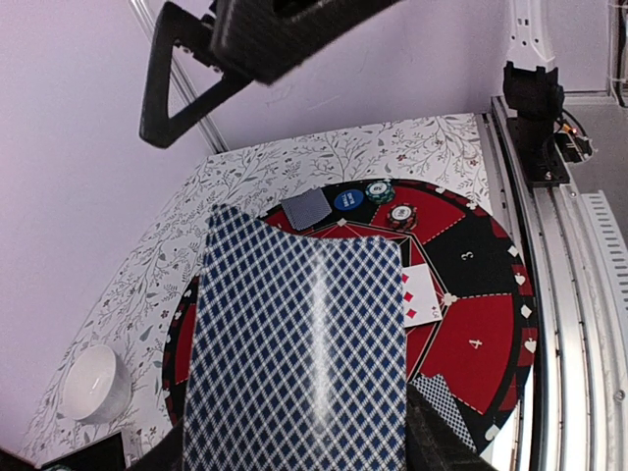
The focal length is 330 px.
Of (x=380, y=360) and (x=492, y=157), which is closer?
(x=380, y=360)

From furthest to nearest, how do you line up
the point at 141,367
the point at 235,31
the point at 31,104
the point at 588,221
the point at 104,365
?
the point at 31,104 → the point at 141,367 → the point at 104,365 → the point at 588,221 → the point at 235,31

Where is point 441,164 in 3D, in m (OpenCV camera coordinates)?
(0.210, -0.108, 0.508)

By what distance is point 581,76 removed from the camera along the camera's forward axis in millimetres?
498

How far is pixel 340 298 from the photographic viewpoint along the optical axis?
92 millimetres

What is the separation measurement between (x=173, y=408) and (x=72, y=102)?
607 mm

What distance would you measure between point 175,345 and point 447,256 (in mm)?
384

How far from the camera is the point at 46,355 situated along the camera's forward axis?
1.541ft

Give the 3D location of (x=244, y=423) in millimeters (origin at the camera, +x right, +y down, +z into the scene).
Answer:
(-15, 44, 67)

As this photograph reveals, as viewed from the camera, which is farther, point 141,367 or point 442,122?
point 442,122

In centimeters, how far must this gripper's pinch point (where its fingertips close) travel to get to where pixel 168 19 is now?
17.5

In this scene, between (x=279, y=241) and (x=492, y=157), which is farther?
(x=492, y=157)

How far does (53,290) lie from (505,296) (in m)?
0.728

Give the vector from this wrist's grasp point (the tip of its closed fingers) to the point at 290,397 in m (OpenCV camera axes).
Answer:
(-0.005, -0.012, -0.021)

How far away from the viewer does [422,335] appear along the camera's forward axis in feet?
1.053

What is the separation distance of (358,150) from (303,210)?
180 mm

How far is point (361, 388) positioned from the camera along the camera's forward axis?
76 millimetres

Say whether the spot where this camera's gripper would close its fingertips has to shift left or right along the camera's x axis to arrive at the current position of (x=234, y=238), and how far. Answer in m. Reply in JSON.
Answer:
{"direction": "left", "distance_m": 0.022}

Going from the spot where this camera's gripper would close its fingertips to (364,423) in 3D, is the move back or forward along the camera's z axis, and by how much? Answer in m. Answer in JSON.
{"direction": "back", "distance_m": 0.023}

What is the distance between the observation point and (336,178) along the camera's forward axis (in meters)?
0.585

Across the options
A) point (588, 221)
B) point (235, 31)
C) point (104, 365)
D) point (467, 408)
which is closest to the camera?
point (235, 31)

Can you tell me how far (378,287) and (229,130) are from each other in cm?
88.5

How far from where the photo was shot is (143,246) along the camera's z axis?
66.8cm

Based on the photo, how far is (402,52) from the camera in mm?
609

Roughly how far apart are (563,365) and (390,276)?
0.279 m

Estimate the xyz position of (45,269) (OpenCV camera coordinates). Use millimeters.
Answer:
(-501, 72, 491)

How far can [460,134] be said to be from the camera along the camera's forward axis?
1.806 feet
